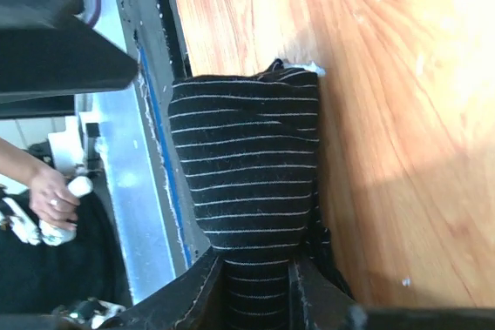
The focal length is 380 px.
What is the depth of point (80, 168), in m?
0.946
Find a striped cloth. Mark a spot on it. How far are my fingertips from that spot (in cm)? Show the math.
Where the fingertips would meet: at (261, 252), depth ≈ 14.9 cm
Striped cloth: at (242, 117), depth ≈ 11.4 cm
Ahead = object depth - fingertip depth = 11.4 - 14.9 = -3.5 cm
Right of the fingertips ≈ -0.4 cm
Down from the fingertips ≈ -4.5 cm
Total distance = √(ahead² + right² + down²) = √((-3.5)² + (-0.4)² + (-4.5)²) = 5.7 cm
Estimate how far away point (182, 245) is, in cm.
32.1
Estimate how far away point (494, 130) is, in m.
0.082
